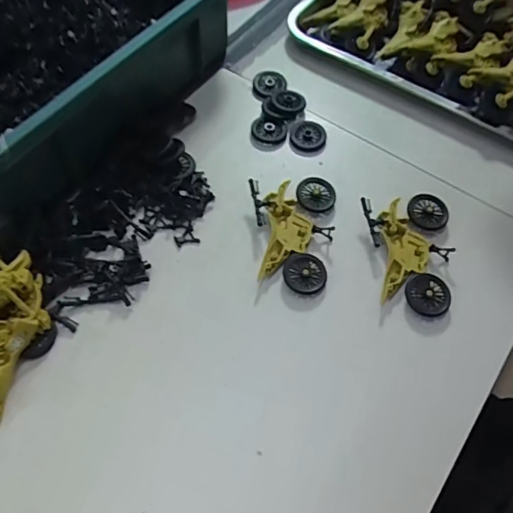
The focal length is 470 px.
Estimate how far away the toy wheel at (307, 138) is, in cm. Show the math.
Edge pixels: (289, 136), (326, 136)
Actual size ≈ 3.9 cm
Size in pixels = 326 − 289 = 37 px
Depth = focal length × actual size / size in pixels = 470 × 3.9 / 37 = 49.5 cm
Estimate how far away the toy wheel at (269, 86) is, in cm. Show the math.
Edge pixels: (252, 84), (287, 84)
Actual size ≈ 3.8 cm
Size in pixels = 287 − 252 = 35 px
Depth = focal length × actual size / size in pixels = 470 × 3.8 / 35 = 51.0 cm
